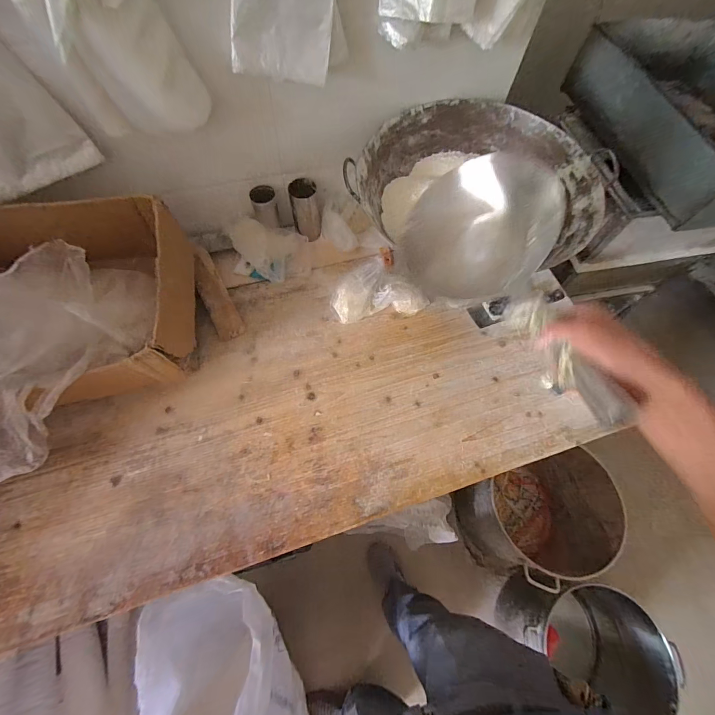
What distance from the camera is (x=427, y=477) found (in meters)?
0.737

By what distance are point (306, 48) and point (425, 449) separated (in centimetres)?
81.4

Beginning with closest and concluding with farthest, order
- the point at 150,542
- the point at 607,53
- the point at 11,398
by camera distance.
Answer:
the point at 11,398 → the point at 150,542 → the point at 607,53

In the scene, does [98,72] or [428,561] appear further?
[428,561]

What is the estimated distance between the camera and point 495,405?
0.818 m

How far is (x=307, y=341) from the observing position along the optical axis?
0.857 metres

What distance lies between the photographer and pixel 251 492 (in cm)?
70.7

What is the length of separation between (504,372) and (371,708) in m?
0.933

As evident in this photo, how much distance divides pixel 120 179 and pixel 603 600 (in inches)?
74.40

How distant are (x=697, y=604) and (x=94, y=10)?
226.3cm

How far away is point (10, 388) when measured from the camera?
545mm

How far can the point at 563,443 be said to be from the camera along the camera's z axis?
783mm

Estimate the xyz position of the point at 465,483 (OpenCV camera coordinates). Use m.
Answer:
(0.230, 0.268, 0.739)

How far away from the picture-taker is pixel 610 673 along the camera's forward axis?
1135 millimetres

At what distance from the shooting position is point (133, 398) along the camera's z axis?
0.770 meters

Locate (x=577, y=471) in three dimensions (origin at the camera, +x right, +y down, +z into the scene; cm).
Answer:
(85.2, 44.3, 134.0)

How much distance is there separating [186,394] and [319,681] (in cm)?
106.5

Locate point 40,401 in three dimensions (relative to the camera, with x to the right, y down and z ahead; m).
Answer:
(-0.503, 0.069, 0.548)

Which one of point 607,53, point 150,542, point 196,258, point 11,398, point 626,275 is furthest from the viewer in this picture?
point 626,275

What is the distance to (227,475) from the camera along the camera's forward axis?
71.1 centimetres

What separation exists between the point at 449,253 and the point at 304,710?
1.340 metres

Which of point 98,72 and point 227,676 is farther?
point 227,676

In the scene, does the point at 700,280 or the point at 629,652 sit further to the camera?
the point at 700,280
